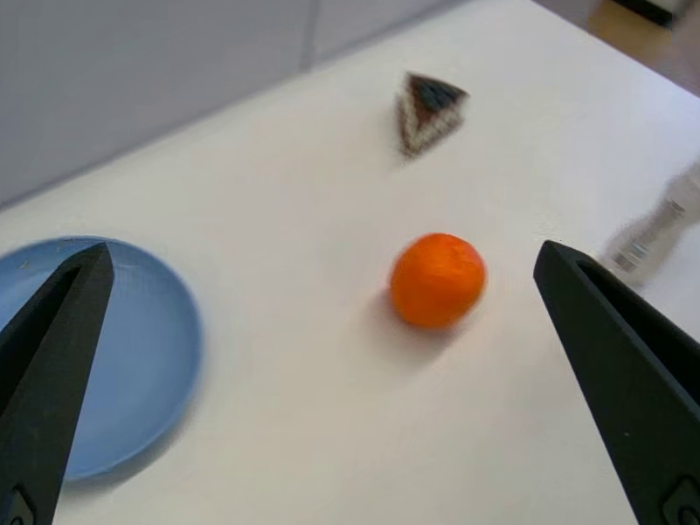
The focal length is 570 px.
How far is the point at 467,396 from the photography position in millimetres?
457

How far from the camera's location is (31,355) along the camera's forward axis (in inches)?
3.42

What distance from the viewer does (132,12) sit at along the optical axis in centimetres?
45.3

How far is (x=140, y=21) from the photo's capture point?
1.522 feet

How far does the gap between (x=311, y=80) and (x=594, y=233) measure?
0.352 metres

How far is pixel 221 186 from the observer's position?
0.542 metres

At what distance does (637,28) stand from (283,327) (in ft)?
8.173

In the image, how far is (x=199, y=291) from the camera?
1.532ft

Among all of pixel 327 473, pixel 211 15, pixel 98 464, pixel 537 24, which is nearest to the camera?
pixel 98 464

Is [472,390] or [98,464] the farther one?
[472,390]

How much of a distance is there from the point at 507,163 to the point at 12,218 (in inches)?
19.74

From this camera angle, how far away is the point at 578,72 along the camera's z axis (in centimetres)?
77.5

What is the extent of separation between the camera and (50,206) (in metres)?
0.490

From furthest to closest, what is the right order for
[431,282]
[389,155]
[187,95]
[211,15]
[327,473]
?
1. [389,155]
2. [187,95]
3. [211,15]
4. [431,282]
5. [327,473]

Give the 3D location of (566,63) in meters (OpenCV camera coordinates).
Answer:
(0.282, -0.261, 0.783)

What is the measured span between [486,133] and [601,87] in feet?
0.673

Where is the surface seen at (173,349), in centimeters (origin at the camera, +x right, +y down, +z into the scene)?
(-13.6, 6.7, 42.0)

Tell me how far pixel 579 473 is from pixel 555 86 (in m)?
0.497

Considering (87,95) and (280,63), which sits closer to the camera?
(87,95)

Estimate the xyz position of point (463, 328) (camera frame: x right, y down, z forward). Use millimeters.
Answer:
(96, 57, 497)

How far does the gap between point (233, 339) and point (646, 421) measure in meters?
0.384

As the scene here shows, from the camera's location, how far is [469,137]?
654 mm
